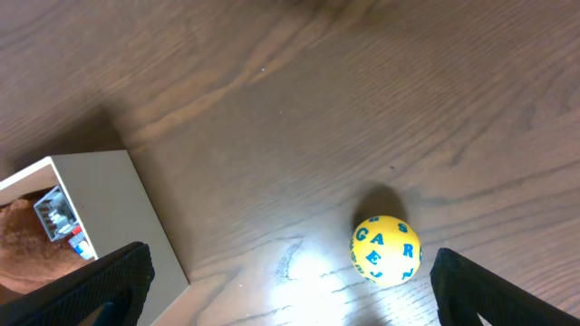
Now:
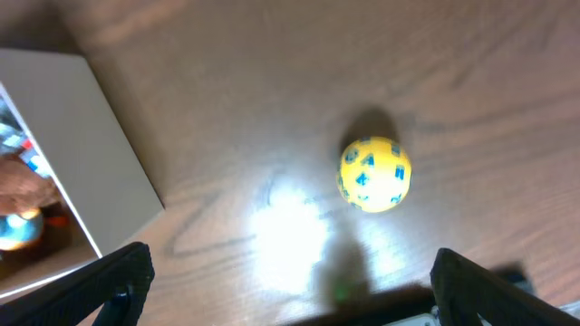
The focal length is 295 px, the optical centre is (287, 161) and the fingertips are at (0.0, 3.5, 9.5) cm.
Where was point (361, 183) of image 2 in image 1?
[372, 260]
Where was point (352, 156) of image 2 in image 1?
[363, 235]
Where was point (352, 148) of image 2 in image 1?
[363, 227]
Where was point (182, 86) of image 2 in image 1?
[208, 171]
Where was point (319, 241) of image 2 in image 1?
[338, 315]
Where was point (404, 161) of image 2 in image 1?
[412, 238]
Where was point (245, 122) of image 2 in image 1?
[263, 202]
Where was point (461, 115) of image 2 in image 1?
[462, 190]
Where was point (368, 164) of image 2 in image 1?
[378, 243]
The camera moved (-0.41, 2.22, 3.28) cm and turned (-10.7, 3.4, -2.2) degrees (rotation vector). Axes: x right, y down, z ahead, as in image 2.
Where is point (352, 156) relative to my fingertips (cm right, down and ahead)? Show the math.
In image 1: (363, 235)
Lens distortion: small
With the camera's turn undone = (363, 235) rotated by (10.7, -3.4, 2.2) degrees = (341, 180)
Parallax in y = 180 − 156 = 24 px
Pixels from centre = 180 − 161 = 19 px
Depth = (focal length × move down − pixels from centre × move ahead) / parallax = (295 × 2.22 − 19 × 3.28) / 24 = (654.9 − 62.32) / 24 = 592.58 / 24 = 24.7 cm
Right of the camera = (x − centre x) × depth / focal length = (352 − 287) × 24.7 / 295 = 5.4 cm
Down from the camera = (y − centre y) × depth / focal length = (156 − 161) × 24.7 / 295 = -0.4 cm
From the fingertips = (right, down, depth) − fingertips = (5.4, -0.4, 24.7) − (0.0, 3.5, 9.5) = (5.4, -3.9, 15.2) cm
Would the fingertips close on that exact spot? no
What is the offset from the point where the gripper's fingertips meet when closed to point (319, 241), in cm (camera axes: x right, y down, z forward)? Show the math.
In image 1: (338, 315)
Lens distortion: small, but there's too little parallax to triangulate reliably
Depth ≈ 33.2 cm
Right of the camera = (x − centre x) × depth / focal length = (319 − 287) × 33.2 / 295 = 3.6 cm
Down from the camera = (y − centre y) × depth / focal length = (241 − 161) × 33.2 / 295 = 9.0 cm
From the fingertips = (right, down, depth) − fingertips = (3.6, 9.0, 33.2) − (0.0, 3.5, 9.5) = (3.6, 5.5, 23.7) cm
Would the fingertips close on that exact spot? no
